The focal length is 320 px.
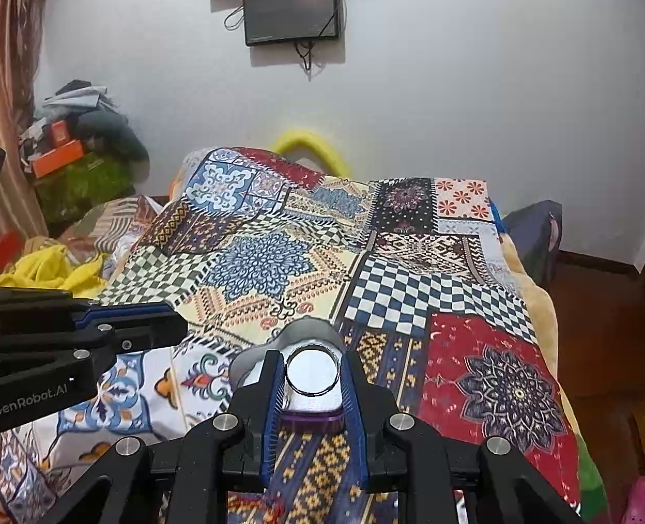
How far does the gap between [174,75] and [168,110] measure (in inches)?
7.61

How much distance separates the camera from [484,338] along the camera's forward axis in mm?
286

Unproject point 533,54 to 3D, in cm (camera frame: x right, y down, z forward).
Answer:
(89.5, -88.8, 90.8)

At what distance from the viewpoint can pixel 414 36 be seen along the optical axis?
1.015m

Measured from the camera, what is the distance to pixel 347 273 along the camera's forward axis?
1.181 ft

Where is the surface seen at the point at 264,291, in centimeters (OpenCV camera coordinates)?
(-6.2, 3.1, 33.6)

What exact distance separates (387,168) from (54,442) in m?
1.430

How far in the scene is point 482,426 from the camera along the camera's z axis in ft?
0.660

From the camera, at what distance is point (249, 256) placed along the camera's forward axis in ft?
1.266

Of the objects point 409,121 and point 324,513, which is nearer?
point 324,513

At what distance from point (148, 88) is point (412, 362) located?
5.662 feet

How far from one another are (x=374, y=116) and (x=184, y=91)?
0.910 metres

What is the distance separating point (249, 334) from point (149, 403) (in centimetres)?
11.9

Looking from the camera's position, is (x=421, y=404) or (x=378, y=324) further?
(x=378, y=324)

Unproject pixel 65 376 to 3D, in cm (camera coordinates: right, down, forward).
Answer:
(-8.8, 3.8, 7.8)

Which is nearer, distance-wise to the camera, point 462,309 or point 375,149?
point 462,309

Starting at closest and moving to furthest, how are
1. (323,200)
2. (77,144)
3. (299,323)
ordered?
(299,323) < (323,200) < (77,144)

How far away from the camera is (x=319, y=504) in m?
0.164

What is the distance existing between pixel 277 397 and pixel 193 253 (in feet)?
1.495

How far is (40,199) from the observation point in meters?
1.231

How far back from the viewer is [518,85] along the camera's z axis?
1012 mm

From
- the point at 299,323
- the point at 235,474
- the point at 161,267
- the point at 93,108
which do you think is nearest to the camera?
the point at 235,474

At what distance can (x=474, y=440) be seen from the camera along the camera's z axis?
193 millimetres
